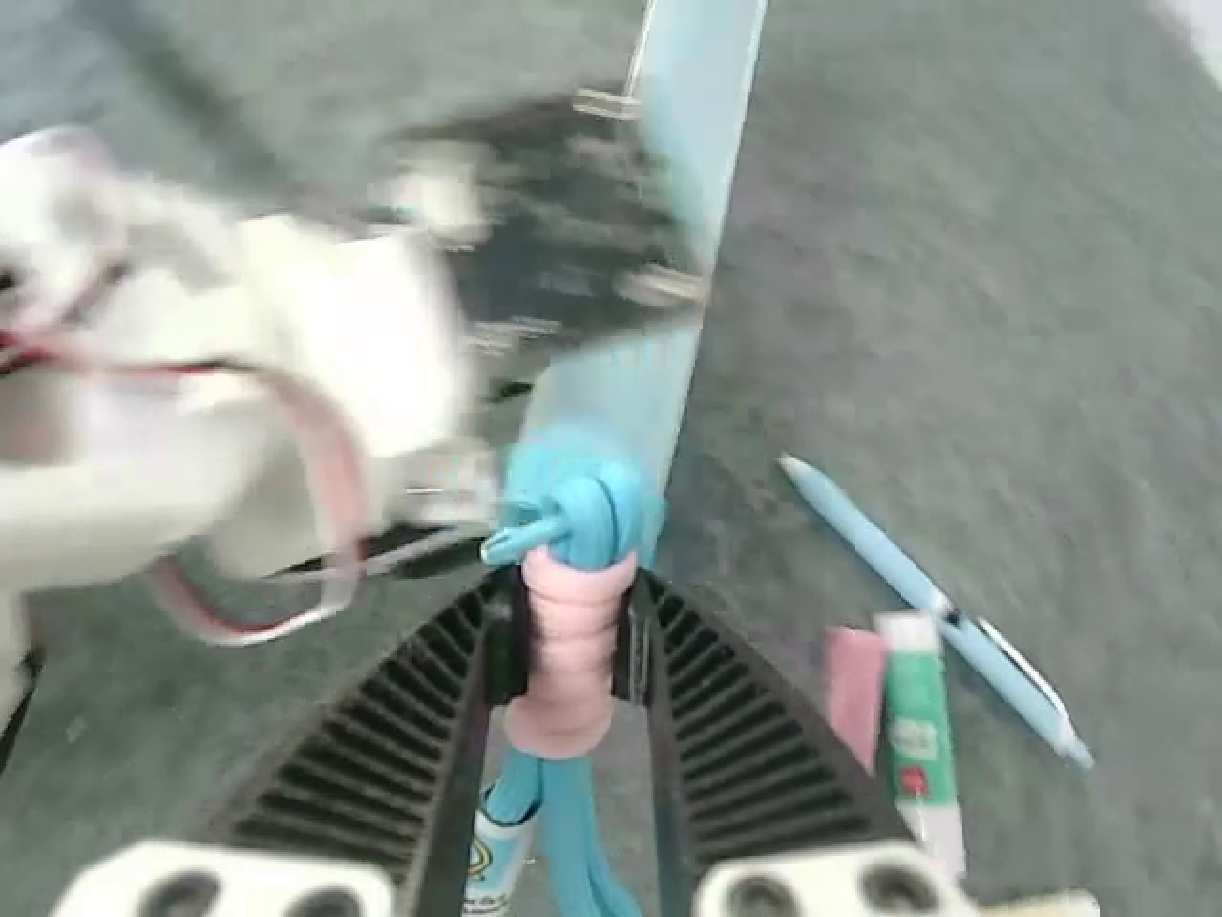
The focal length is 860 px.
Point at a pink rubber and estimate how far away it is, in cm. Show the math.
Position in the image: (854, 696)
Edges: (825, 699), (881, 699)
Span in pixels = 881 − 825 = 56 px
Real span ≈ 1.8 cm
Distance from the camera = focal length × real span ÷ span in pixels = 860 × 1.8 ÷ 56 = 27.6 cm
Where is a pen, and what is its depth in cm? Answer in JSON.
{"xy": [938, 593], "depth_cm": 29.9}
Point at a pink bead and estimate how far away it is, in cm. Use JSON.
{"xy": [569, 660], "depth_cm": 12.7}
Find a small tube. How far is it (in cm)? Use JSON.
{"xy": [919, 736], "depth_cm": 27.8}
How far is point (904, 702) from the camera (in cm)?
28.2
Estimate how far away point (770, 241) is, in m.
0.326
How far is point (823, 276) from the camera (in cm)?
32.7
